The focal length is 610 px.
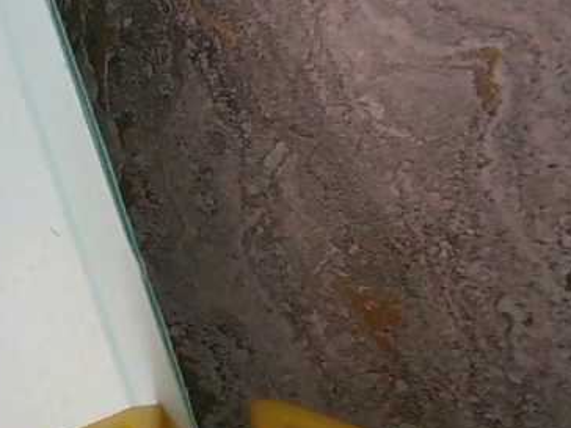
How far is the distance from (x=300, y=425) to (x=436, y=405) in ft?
0.089

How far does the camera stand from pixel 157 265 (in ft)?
0.364

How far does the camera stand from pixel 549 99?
8.9 cm

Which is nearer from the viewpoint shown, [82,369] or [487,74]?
[487,74]

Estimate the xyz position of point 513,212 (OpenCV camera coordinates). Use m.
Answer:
(0.032, 0.000, 0.093)

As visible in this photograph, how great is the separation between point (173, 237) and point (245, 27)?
39 mm

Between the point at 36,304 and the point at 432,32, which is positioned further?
the point at 36,304

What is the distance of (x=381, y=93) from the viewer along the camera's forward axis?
3.76 inches

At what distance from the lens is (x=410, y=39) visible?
9.3 centimetres

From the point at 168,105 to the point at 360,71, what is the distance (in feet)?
0.109

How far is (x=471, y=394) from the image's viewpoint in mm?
98

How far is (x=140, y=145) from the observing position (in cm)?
10.8

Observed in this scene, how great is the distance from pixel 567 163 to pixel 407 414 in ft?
0.148

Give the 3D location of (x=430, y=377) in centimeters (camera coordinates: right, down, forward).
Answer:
(2.2, 2.5, 10.0)

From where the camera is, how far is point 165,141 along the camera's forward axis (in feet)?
0.350

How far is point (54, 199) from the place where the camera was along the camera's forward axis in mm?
109

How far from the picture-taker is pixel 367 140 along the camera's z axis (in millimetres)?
97

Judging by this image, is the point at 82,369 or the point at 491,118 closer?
the point at 491,118

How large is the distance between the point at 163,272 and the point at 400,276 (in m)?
0.042

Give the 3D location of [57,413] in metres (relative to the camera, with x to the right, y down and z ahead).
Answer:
(-0.045, 0.039, 0.116)

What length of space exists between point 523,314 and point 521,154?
2.3cm
